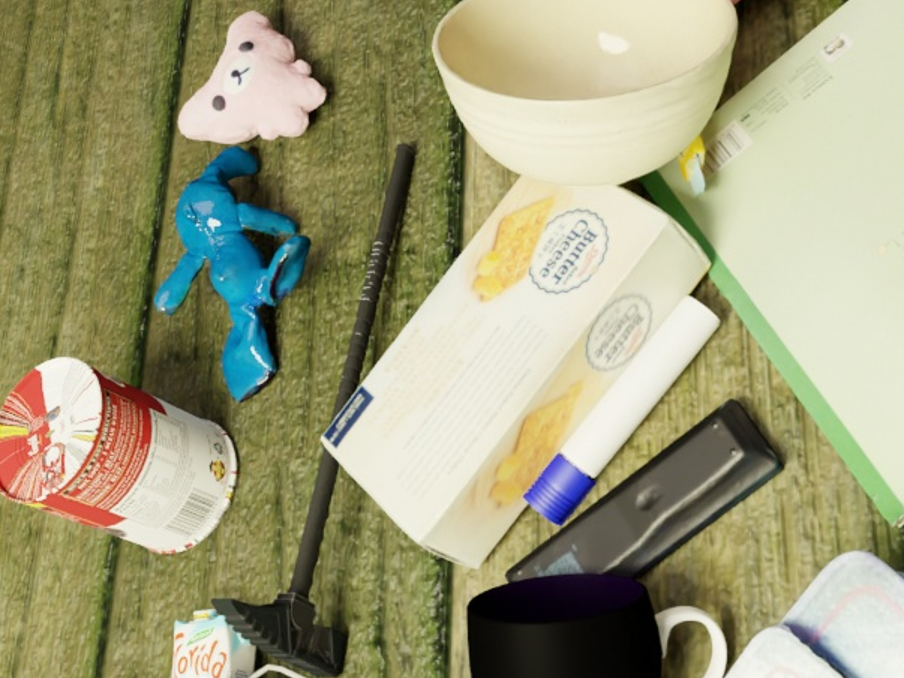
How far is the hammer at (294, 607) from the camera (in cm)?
78.4
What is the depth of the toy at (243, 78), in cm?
92.4
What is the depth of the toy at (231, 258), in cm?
86.9
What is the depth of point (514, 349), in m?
0.70
